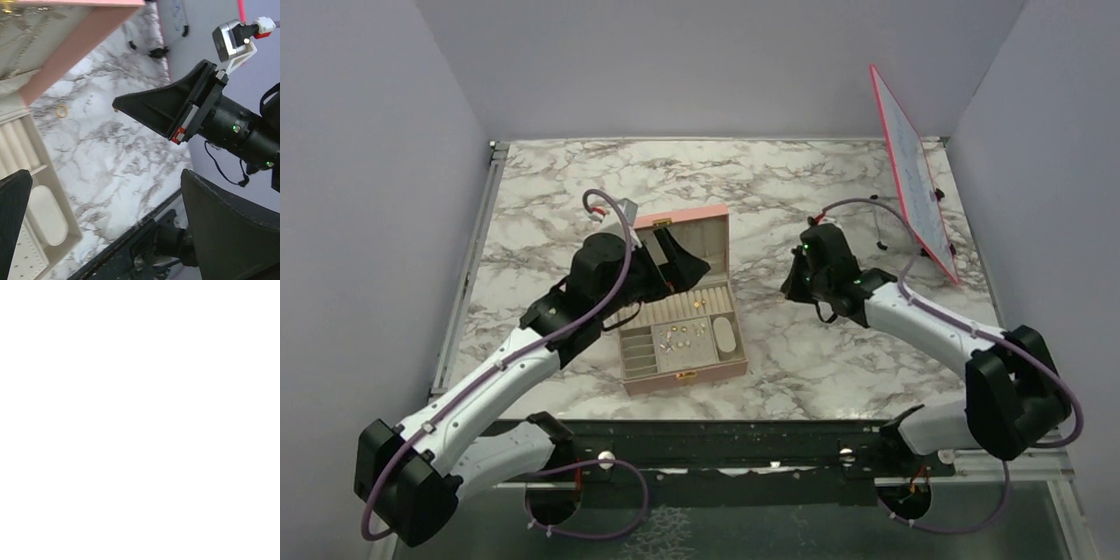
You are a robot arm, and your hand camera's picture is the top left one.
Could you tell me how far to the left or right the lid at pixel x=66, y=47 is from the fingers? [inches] left: 1.3 inches
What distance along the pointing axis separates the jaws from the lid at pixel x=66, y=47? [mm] 111 millimeters
